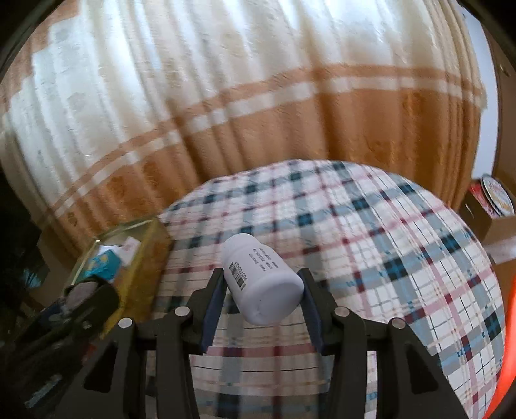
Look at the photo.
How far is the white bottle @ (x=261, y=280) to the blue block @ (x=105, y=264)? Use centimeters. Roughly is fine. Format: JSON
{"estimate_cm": 29}

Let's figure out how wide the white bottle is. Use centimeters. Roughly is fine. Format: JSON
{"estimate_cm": 3}

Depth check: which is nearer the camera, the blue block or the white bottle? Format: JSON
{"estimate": "white bottle"}

